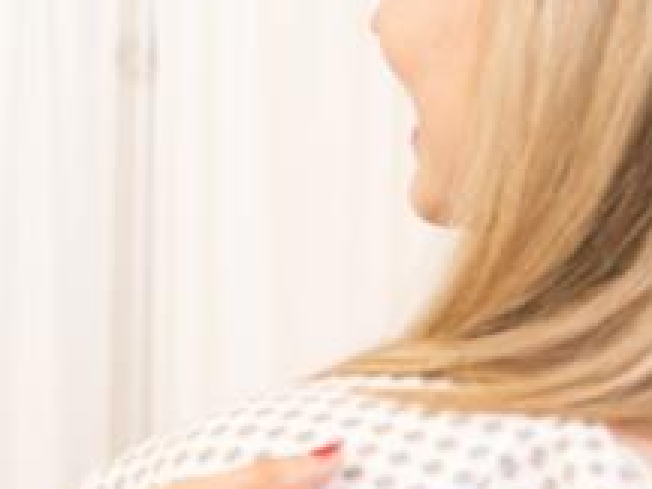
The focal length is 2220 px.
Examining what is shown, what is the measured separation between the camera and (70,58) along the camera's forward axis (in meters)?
2.30

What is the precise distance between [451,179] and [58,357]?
1.36 m

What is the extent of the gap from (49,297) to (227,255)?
19 centimetres

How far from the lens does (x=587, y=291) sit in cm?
92

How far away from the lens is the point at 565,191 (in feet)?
3.00

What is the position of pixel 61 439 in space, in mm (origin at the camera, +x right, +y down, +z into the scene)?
(-277, 205, 2324)

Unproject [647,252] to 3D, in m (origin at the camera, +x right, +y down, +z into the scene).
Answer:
(0.13, 0.00, 0.92)

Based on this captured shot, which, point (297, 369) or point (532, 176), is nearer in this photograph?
point (532, 176)

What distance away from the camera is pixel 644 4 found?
2.96 feet

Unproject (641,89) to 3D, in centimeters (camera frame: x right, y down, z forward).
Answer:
(13, -6, 90)

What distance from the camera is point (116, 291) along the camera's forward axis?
7.41 feet

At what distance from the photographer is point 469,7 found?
0.98 m

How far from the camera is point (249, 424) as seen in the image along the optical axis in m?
0.89

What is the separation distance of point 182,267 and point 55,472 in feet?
0.84

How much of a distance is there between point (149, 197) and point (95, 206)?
9 cm

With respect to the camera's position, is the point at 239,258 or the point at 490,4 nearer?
the point at 490,4

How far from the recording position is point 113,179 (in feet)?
7.58

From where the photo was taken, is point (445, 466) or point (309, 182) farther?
point (309, 182)

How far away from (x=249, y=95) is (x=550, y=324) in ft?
4.62

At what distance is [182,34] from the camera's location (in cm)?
229

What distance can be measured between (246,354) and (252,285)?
73mm
